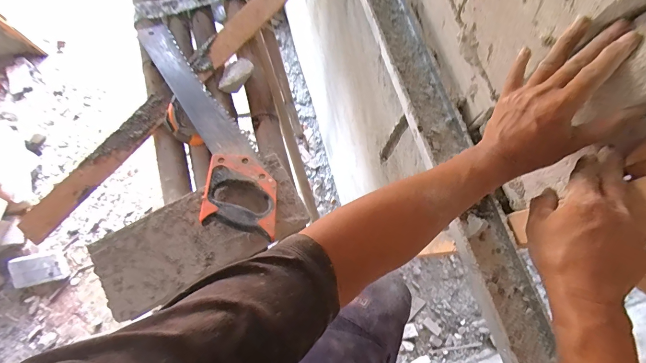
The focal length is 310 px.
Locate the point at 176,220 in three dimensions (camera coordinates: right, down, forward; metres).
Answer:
(-0.242, 0.064, 0.514)

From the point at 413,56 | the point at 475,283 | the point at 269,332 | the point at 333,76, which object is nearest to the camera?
the point at 269,332

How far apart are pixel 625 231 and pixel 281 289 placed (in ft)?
0.88

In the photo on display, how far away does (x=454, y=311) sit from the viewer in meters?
2.13

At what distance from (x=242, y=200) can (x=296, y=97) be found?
6.673 feet

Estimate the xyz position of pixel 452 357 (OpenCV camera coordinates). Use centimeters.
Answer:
(85.5, 115.8, 205.8)

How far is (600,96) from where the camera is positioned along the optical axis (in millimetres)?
296

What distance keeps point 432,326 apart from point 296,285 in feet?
7.37

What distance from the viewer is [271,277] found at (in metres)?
0.23

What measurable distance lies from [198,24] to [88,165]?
37.4 cm

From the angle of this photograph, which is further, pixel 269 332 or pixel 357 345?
pixel 357 345

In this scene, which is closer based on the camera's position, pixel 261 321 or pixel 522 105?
pixel 261 321

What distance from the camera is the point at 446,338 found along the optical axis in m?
2.10

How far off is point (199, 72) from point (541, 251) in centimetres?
63.9

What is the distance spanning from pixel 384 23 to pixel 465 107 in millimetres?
224

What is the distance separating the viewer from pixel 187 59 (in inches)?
25.18

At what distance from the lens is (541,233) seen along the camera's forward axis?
0.28 metres

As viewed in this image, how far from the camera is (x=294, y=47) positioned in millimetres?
2539

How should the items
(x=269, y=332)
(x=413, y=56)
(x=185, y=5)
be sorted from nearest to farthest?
(x=269, y=332)
(x=413, y=56)
(x=185, y=5)

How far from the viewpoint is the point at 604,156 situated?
0.30 meters

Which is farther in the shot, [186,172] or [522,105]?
[186,172]

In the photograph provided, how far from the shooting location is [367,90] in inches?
37.84

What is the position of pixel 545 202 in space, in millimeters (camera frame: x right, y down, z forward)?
(216, 20, 303)
